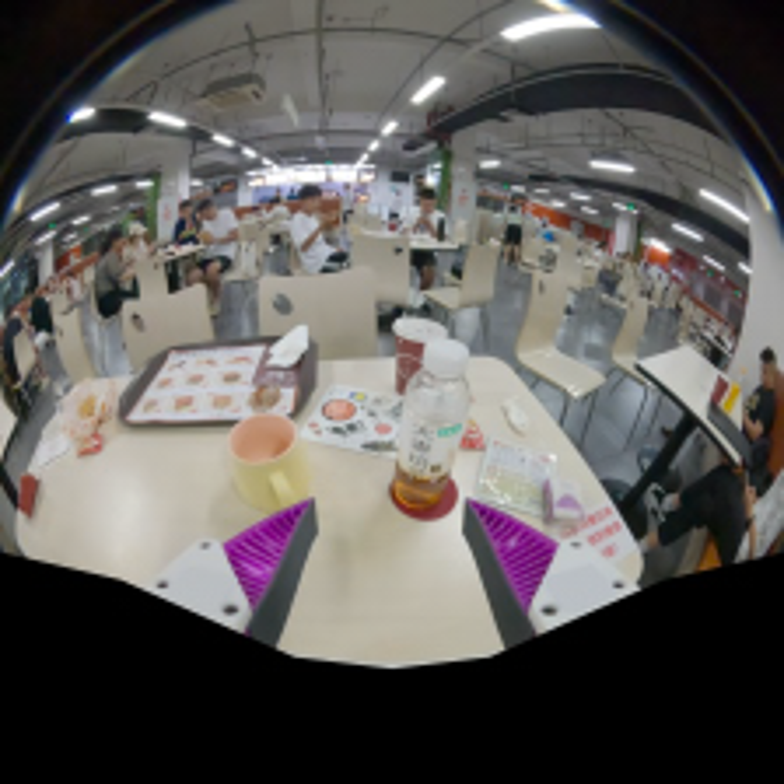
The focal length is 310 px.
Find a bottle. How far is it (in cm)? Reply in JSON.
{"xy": [435, 404], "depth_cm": 26.9}
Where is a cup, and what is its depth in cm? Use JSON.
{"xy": [271, 470], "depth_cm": 29.7}
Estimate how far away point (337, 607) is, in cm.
24.9
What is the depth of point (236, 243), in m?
2.72
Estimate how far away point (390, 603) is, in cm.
25.7
